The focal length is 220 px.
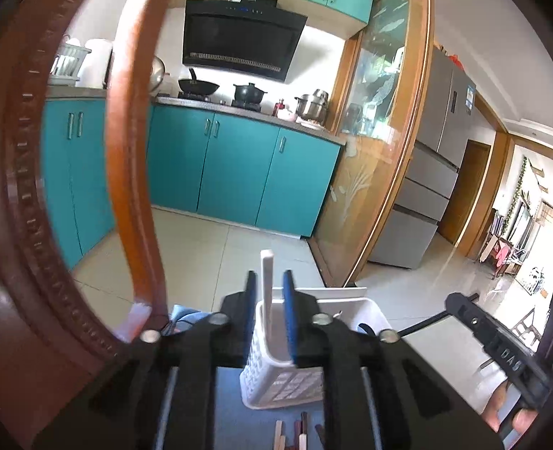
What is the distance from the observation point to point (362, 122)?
1.164 meters

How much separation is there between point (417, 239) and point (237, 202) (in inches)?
57.14

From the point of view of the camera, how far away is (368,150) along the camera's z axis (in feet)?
3.492

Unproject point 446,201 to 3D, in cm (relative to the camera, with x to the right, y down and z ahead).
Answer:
(140.5, -19.0, 141.6)

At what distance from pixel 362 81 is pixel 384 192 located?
915 millimetres

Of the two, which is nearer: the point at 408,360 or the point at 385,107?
the point at 408,360

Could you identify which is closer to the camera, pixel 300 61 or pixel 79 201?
pixel 79 201

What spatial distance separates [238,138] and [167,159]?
479 millimetres

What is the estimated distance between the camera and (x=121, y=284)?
0.742 meters

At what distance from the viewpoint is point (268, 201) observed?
1468mm

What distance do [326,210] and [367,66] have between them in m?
1.087

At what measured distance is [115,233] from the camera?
3.247ft

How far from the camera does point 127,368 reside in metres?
0.046

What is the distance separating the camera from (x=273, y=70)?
1.415 metres

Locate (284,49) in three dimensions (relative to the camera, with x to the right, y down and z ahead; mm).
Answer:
(74, -1299, 1256)

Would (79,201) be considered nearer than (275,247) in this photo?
Yes

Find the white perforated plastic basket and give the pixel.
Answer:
(278, 379)

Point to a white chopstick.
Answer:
[267, 278]

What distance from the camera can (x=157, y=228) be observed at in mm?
1241
